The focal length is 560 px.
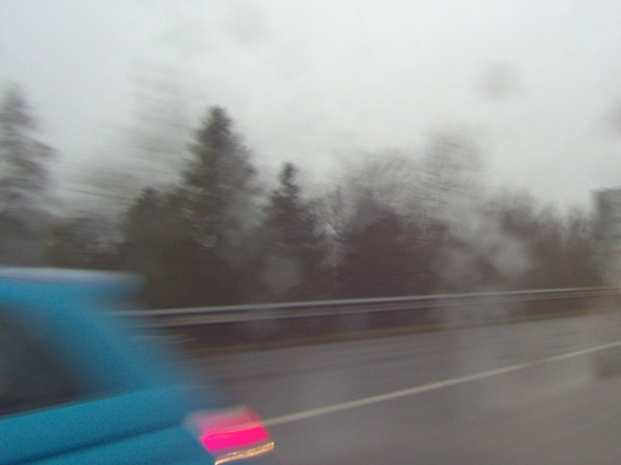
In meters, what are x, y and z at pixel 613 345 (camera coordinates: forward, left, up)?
(9.22, -5.37, -1.92)

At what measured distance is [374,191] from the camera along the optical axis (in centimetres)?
2962

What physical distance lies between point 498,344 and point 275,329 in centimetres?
767

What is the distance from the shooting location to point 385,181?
96.9 feet

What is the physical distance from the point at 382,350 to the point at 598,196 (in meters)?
18.2

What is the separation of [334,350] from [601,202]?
18.7 metres

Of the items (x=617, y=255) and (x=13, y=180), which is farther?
(x=13, y=180)

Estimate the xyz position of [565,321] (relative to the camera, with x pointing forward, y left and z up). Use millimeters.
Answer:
(13420, -6504, -2168)

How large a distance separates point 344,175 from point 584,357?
22.7 m

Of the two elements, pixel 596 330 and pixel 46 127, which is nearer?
pixel 596 330

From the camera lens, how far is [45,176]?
42.2 metres

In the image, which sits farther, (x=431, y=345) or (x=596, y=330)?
(x=596, y=330)

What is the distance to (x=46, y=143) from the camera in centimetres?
4171

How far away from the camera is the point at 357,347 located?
962 centimetres

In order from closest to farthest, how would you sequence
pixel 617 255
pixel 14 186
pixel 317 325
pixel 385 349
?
pixel 385 349, pixel 317 325, pixel 617 255, pixel 14 186

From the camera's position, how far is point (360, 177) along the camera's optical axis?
30016 millimetres

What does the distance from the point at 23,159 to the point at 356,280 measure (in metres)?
31.3

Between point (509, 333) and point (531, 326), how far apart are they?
1.58 meters

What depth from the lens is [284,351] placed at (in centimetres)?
937

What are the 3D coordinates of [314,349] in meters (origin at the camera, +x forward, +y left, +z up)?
(9.57, -0.10, -1.95)

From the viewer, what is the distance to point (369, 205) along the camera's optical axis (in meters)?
31.4

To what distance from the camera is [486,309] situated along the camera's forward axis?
1818 centimetres

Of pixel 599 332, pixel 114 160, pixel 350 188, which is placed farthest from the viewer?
pixel 350 188
